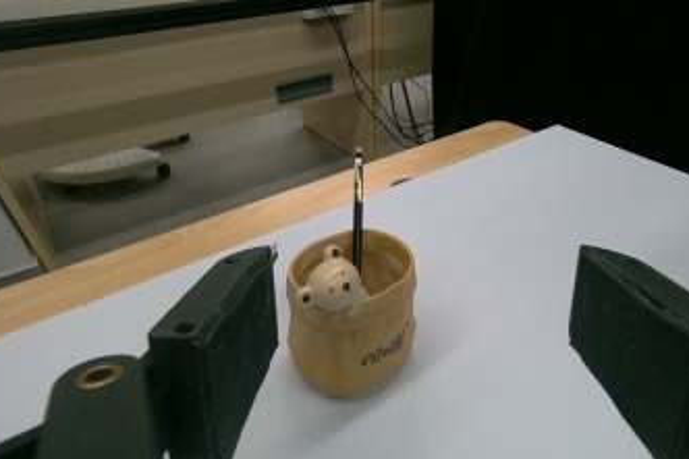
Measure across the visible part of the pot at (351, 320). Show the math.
Actual size ≈ 7.2 cm
Edge pixels: (291, 312), (411, 312)
Size in the image = 411 - 291 = 120 px
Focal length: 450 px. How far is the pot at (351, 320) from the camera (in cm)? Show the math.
Depth = focal length * actual size / size in the image = 450 * 7.2 / 120 = 27.0 cm
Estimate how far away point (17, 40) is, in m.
0.79
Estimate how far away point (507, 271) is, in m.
0.38
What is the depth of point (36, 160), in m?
1.19
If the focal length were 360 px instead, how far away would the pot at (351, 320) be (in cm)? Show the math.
Depth = focal length * actual size / size in the image = 360 * 7.2 / 120 = 21.6 cm
